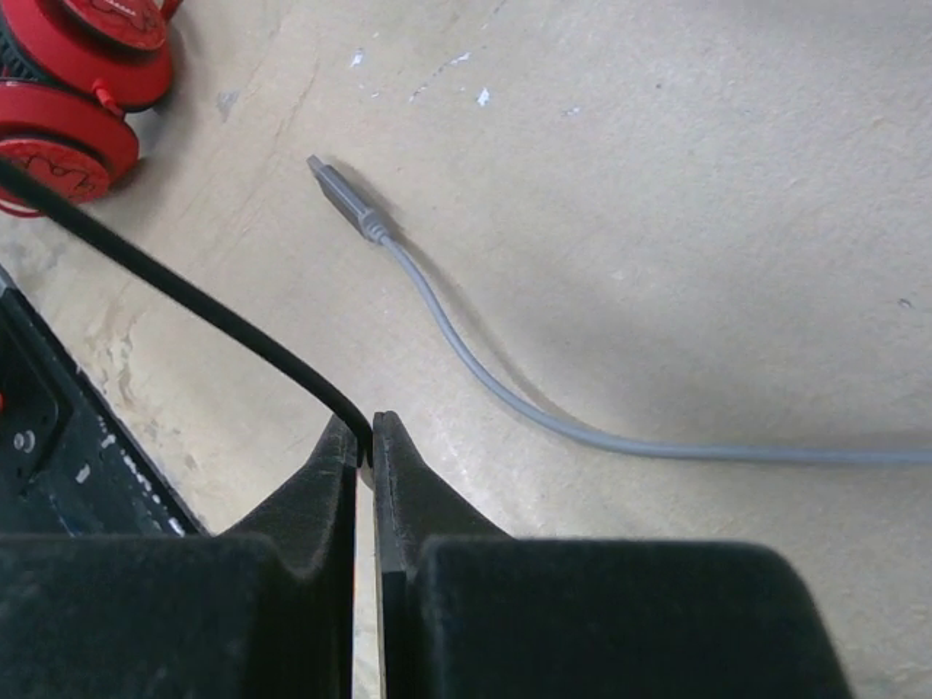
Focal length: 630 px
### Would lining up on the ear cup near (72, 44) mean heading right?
No

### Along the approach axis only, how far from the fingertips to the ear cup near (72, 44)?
8.9 in

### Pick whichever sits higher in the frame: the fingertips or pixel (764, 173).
Pixel (764, 173)

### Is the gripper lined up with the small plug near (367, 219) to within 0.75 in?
No

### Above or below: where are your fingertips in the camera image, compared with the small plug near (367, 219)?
Below

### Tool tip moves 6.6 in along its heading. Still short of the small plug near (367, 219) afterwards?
No

